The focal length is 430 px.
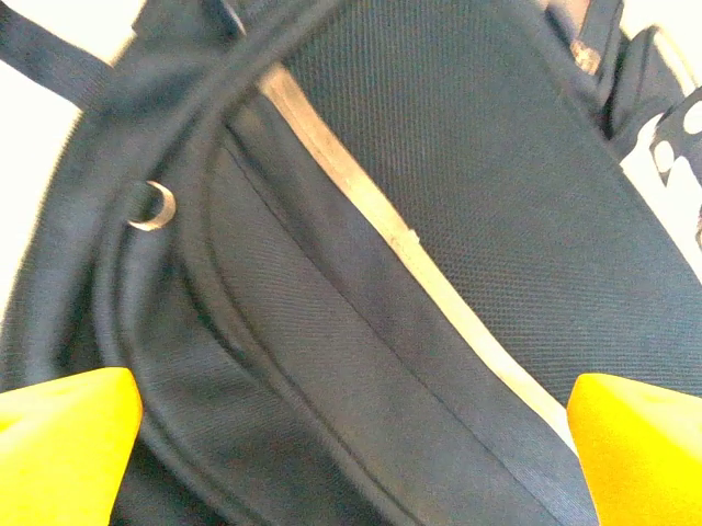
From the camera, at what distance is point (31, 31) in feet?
0.61

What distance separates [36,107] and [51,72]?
18 mm

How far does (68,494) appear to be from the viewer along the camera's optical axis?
0.242ft

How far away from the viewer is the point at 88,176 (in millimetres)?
137

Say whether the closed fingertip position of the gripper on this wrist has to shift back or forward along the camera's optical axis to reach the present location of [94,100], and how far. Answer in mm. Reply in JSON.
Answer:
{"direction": "forward", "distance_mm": 45}

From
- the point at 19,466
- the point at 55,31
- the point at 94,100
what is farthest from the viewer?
the point at 55,31

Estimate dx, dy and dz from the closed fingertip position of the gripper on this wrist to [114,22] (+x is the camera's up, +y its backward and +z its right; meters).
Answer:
(0.144, -0.108, -0.114)

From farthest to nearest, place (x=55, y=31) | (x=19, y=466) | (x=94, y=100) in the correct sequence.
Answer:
(x=55, y=31) → (x=94, y=100) → (x=19, y=466)

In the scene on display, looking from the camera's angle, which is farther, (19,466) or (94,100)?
(94,100)

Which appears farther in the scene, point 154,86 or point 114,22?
point 114,22

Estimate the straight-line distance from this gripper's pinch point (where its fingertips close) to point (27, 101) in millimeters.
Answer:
192

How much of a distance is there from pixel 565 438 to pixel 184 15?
0.22 metres

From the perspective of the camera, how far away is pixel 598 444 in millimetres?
84

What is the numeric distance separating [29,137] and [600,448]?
0.751 feet

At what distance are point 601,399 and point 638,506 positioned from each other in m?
0.02

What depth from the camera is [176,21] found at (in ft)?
0.50

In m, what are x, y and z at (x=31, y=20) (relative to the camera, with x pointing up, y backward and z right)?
(0.106, -0.187, -0.140)

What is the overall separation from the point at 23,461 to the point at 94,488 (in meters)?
0.02

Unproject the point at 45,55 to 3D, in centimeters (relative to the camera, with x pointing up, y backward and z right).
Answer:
(9.1, -18.8, -13.4)

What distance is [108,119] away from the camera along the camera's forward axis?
0.464 feet

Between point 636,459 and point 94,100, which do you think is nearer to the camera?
point 636,459

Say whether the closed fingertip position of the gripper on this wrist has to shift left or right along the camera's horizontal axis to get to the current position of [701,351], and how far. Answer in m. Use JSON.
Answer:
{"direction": "right", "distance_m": 0.172}

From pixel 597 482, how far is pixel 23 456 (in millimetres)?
102

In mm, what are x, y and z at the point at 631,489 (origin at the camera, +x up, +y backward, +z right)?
(-40, -75, 50)

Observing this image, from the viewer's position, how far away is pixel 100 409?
0.269 feet

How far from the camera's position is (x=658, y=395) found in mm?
80

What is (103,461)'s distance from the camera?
83mm
